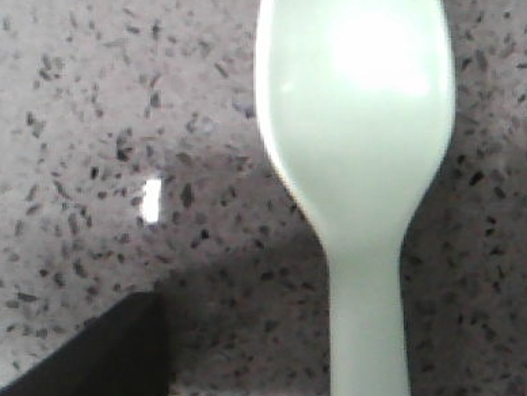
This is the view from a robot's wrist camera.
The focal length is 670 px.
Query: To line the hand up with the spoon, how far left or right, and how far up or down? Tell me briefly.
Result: Correction is 0.2 cm left and 4.7 cm up.
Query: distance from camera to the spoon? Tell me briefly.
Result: 12.2 cm or so.
